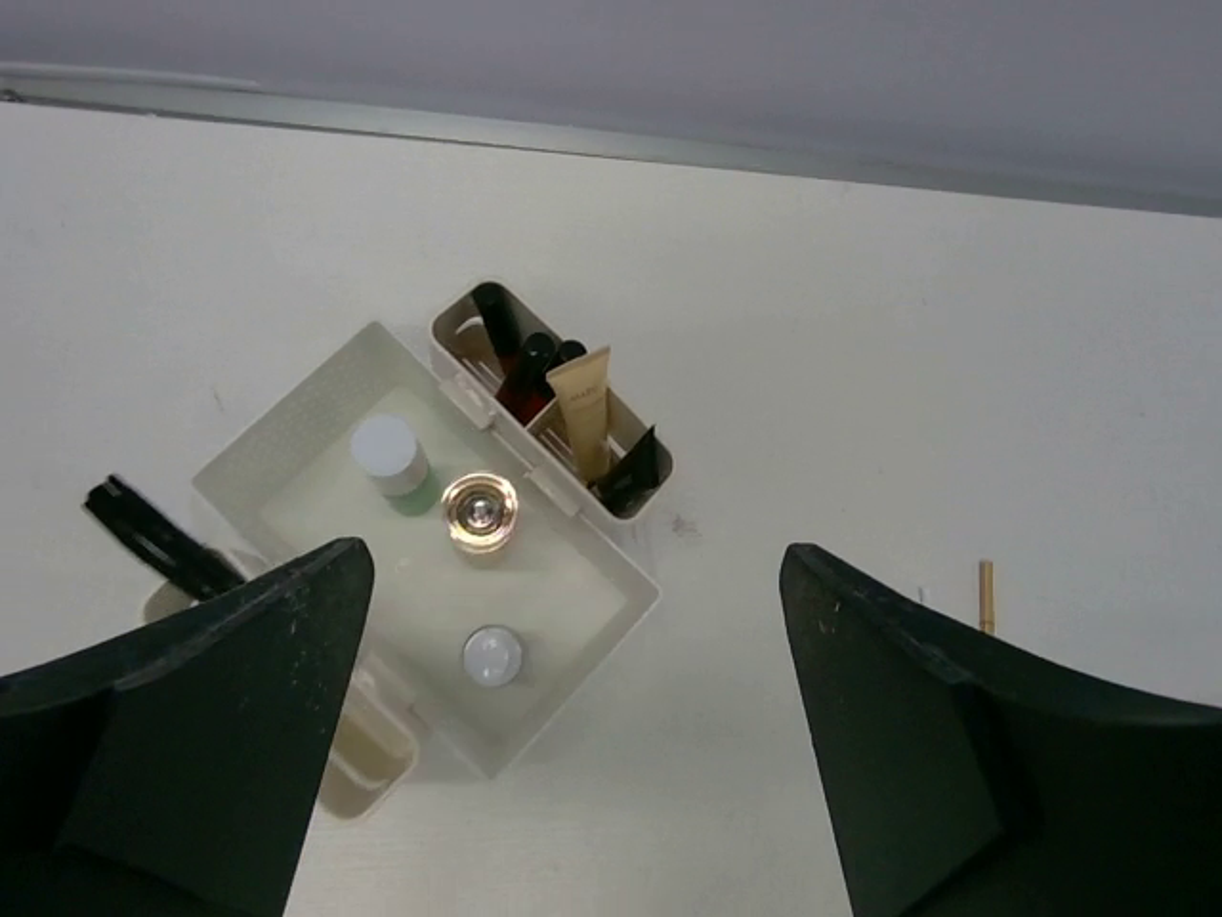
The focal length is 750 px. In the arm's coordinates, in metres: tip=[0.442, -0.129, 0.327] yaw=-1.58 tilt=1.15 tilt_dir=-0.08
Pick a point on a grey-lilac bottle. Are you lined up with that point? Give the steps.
Grey-lilac bottle: pixel (493, 658)
Going straight down, the gripper lands at: (510, 629)
Offset right in the image ~ -0.011 m
Offset up in the image ~ -0.018 m
Image right, in the arm's axes = (cos(yaw), sin(yaw)) = (cos(-1.58), sin(-1.58)) = (-0.009, -1.000)
Image up, in the arm's axes = (-sin(yaw), cos(yaw)) = (1.000, -0.009)
Move = offset right * image right + offset up * image up = -0.011 * (-0.009, -1.000) + (-0.018) * (1.000, -0.009) = (-0.018, 0.011) m
New position = tip + move = (0.442, -0.129) + (-0.018, 0.011) = (0.424, -0.118) m
Length of the move = sqrt((-0.018)**2 + 0.011**2) = 0.021 m
Lined up (within 0.02 m)? 0.021 >= 0.02, so no
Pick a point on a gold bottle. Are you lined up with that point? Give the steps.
Gold bottle: pixel (480, 514)
Going straight down, the gripper lands at: (510, 629)
Offset right in the image ~ -0.019 m
Offset up in the image ~ 0.048 m
Image right, in the arm's axes = (cos(yaw), sin(yaw)) = (cos(-1.58), sin(-1.58)) = (-0.009, -1.000)
Image up, in the arm's axes = (-sin(yaw), cos(yaw)) = (1.000, -0.009)
Move = offset right * image right + offset up * image up = -0.019 * (-0.009, -1.000) + 0.048 * (1.000, -0.009) = (0.048, 0.019) m
New position = tip + move = (0.442, -0.129) + (0.048, 0.019) = (0.490, -0.110) m
Length of the move = sqrt(0.048**2 + 0.019**2) = 0.052 m
Lined up (within 0.02 m)? 0.052 >= 0.02, so no
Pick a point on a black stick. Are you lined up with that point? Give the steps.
Black stick: pixel (501, 325)
Going straight down, the gripper lands at: (510, 629)
Offset right in the image ~ -0.014 m
Offset up in the image ~ 0.129 m
Image right, in the arm's axes = (cos(yaw), sin(yaw)) = (cos(-1.58), sin(-1.58)) = (-0.009, -1.000)
Image up, in the arm's axes = (-sin(yaw), cos(yaw)) = (1.000, -0.009)
Move = offset right * image right + offset up * image up = -0.014 * (-0.009, -1.000) + 0.129 * (1.000, -0.009) = (0.129, 0.013) m
New position = tip + move = (0.442, -0.129) + (0.129, 0.013) = (0.571, -0.116) m
Length of the move = sqrt(0.129**2 + 0.013**2) = 0.130 m
Lined up (within 0.02 m)? 0.130 >= 0.02, so no
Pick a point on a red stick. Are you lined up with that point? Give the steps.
Red stick: pixel (526, 383)
Going straight down, the gripper lands at: (510, 629)
Offset right in the image ~ -0.002 m
Offset up in the image ~ 0.102 m
Image right, in the arm's axes = (cos(yaw), sin(yaw)) = (cos(-1.58), sin(-1.58)) = (-0.009, -1.000)
Image up, in the arm's axes = (-sin(yaw), cos(yaw)) = (1.000, -0.009)
Move = offset right * image right + offset up * image up = -0.002 * (-0.009, -1.000) + 0.102 * (1.000, -0.009) = (0.102, 0.001) m
New position = tip + move = (0.442, -0.129) + (0.102, 0.001) = (0.544, -0.128) m
Length of the move = sqrt(0.102**2 + 0.001**2) = 0.102 m
Lined up (within 0.02 m)? 0.102 >= 0.02, so no
